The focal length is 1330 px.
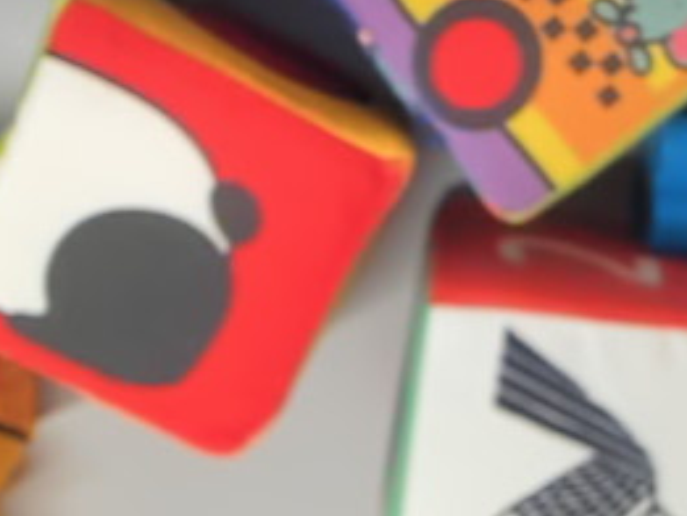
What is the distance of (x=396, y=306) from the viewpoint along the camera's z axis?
366 millimetres

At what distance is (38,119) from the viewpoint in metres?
0.278

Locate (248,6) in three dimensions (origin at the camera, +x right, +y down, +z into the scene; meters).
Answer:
(-0.024, -0.064, 0.343)

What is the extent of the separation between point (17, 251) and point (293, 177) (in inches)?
2.39

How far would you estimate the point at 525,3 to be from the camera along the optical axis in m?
0.261

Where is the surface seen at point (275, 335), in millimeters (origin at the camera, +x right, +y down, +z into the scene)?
(-15, 17, 287)

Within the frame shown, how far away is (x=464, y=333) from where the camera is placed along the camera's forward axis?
0.287 meters

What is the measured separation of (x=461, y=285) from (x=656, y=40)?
2.68 inches

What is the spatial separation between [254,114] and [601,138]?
0.233 ft

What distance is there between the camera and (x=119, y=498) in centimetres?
39.1

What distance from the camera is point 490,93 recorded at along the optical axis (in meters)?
0.268

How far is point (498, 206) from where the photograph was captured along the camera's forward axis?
10.87 inches

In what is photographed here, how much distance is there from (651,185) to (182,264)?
119 millimetres

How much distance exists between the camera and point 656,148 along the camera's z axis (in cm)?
32.3

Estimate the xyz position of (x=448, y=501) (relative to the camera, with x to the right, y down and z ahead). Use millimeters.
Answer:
(24, 55, 298)

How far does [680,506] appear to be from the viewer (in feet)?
0.964

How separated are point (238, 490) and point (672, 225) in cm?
14.9

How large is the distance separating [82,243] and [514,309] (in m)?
0.093
